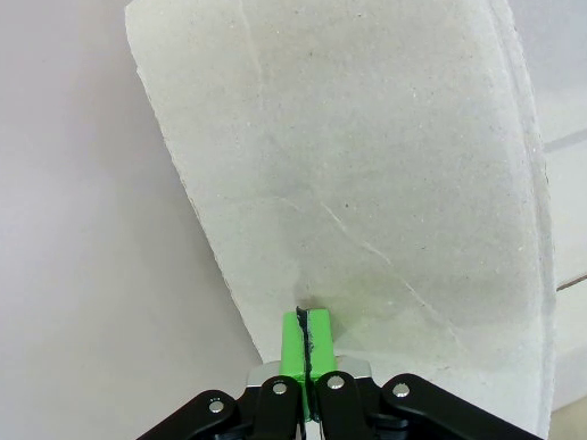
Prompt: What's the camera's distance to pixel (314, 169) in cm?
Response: 12.8 centimetres

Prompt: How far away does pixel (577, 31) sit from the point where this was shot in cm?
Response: 16.6 centimetres

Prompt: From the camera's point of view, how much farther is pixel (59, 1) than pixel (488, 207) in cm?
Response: 6.1 centimetres

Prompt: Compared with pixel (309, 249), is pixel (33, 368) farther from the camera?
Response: yes

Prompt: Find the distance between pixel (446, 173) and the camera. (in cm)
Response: 10.9 centimetres

